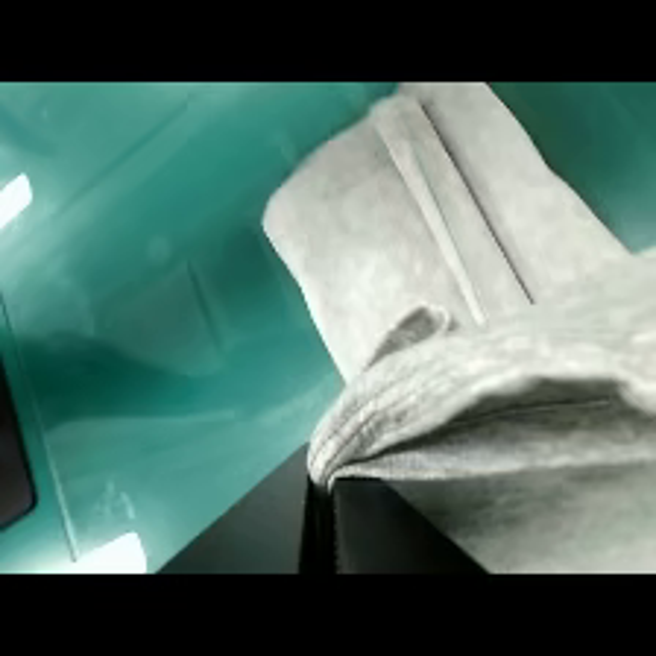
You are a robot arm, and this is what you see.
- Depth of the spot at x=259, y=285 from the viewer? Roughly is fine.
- 448 millimeters
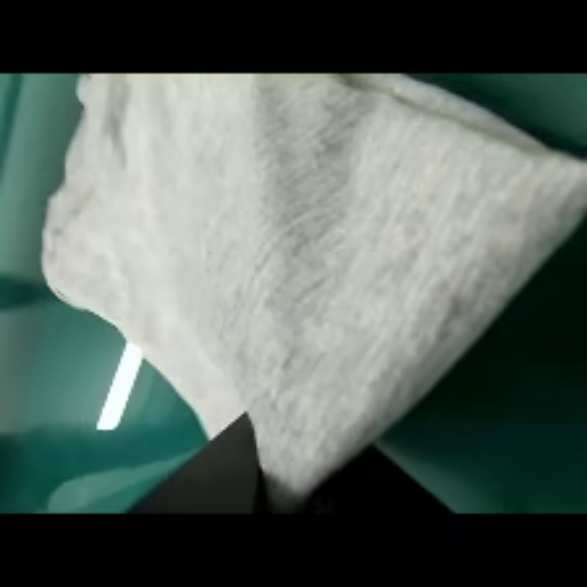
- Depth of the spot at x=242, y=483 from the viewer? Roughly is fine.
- 121 millimeters
